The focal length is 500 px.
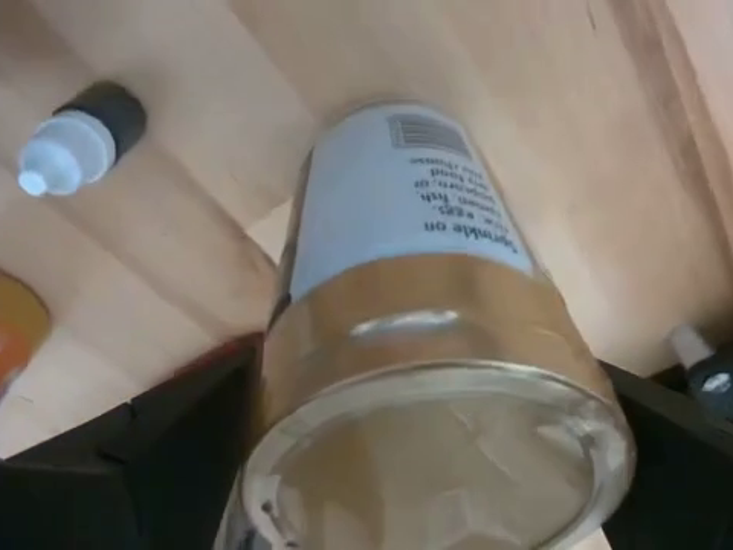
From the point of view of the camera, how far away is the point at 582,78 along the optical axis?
0.477 feet

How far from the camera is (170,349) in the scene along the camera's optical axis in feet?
0.68

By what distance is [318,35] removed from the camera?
0.14 meters

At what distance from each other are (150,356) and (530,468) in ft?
0.59

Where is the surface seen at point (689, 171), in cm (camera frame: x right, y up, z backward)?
(10.7, 3.4, -16.3)

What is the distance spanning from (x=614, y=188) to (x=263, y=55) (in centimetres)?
12.1

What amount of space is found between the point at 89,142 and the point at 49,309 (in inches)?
4.13

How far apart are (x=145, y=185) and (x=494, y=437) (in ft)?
0.46

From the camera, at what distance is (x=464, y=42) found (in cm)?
13.9

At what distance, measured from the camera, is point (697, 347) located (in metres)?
0.20

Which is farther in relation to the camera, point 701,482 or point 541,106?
point 541,106

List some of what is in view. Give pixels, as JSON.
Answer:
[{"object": "glass jar", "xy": [425, 330]}]

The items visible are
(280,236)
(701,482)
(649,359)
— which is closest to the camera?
(701,482)

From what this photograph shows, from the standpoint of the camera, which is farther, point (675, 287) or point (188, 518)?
point (675, 287)

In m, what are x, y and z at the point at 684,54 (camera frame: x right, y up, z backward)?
(0.092, 0.063, -0.141)

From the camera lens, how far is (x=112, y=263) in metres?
0.18

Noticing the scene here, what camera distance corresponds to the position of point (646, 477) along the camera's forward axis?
7.5 centimetres

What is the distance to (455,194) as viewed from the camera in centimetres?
9.7
